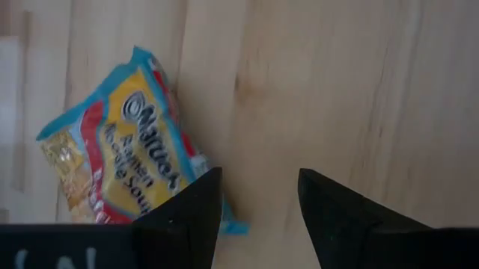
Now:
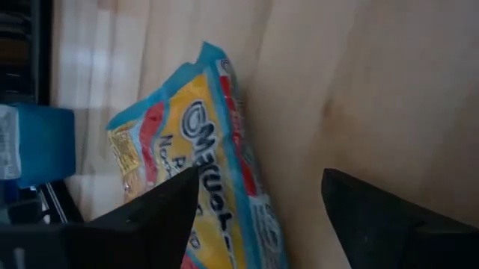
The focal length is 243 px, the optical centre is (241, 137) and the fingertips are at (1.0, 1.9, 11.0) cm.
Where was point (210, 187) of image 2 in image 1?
[157, 156]
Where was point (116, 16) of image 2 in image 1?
[26, 47]
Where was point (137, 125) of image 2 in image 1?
[76, 125]
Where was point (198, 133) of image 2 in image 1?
[140, 115]
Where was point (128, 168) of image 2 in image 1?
[69, 170]
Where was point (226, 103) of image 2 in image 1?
[161, 88]
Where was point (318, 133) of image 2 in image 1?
[236, 105]
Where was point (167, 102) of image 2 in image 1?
[105, 99]
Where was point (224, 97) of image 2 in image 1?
[158, 85]
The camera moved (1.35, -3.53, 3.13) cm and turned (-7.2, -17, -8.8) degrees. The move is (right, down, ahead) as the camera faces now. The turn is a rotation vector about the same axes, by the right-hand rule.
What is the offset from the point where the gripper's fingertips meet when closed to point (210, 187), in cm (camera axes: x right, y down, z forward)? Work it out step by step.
Same point in image 1: (157, 156)
Lens distortion: small
Without the rotation = (157, 156) rotated by (7.2, 17, 8.8) degrees = (233, 118)
Parallax in y = 118 - 187 = -69 px
Pixels from centre = 118 - 137 = -19 px
Depth = (focal length * move down - pixels from centre * move ahead) / parallax = (243 * (-3.53) - (-19) * 3.13) / (-69) = (-857.79 - (-59.47)) / (-69) = -798.32 / (-69) = 11.6 cm
Right of the camera = (x - centre x) * depth / focal length = (210 - 241) * 11.6 / 243 = -1.5 cm
Down from the camera = (y - centre y) * depth / focal length = (187 - 137) * 11.6 / 243 = 2.4 cm
Offset = (right, down, depth) - fingertips = (-1.5, 2.4, 11.6) - (1.0, 1.9, 11.0) = (-2.5, 0.5, 0.6) cm
Between the fingers? maybe
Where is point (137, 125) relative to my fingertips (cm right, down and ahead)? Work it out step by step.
Same point in image 1: (76, 125)
Lens distortion: small
Without the rotation = (76, 125) rotated by (7.2, 17, 8.8) degrees = (169, 80)
Parallax in y = 80 - 125 = -45 px
Pixels from centre = 80 - 137 = -57 px
Depth = (focal length * move down - pixels from centre * move ahead) / parallax = (243 * (-3.53) - (-57) * 3.13) / (-45) = (-857.79 - (-178.41)) / (-45) = -679.38 / (-45) = 15.1 cm
Right of the camera = (x - centre x) * depth / focal length = (137 - 241) * 15.1 / 243 = -6.5 cm
Down from the camera = (y - centre y) * depth / focal length = (125 - 137) * 15.1 / 243 = -0.7 cm
Offset = (right, down, depth) - fingertips = (-6.5, -0.7, 15.1) - (1.0, 1.9, 11.0) = (-7.5, -2.6, 4.1) cm
Between the fingers? no
